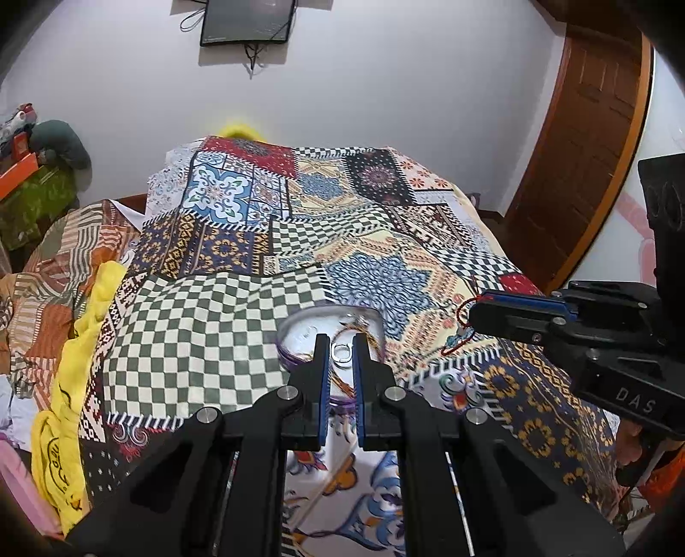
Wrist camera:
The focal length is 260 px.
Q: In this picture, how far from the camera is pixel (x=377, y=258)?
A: 14.0 inches.
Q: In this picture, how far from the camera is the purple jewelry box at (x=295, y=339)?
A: 9.4 inches.
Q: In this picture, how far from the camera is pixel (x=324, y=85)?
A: 41.2 inches.
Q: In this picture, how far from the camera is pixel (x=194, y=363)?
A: 8.1 inches.
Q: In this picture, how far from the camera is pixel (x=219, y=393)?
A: 7.8 inches.
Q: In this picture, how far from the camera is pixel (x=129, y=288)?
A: 11.6 inches.
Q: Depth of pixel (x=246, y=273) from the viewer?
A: 13.1 inches.
